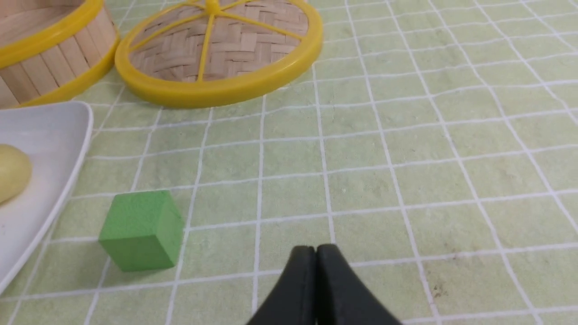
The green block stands 3.5 centimetres high.
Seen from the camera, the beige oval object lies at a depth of 30.1 centimetres.
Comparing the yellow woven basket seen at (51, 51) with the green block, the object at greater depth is the yellow woven basket.
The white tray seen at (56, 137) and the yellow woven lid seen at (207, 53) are 15.4 centimetres apart.
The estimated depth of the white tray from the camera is 35.5 centimetres.
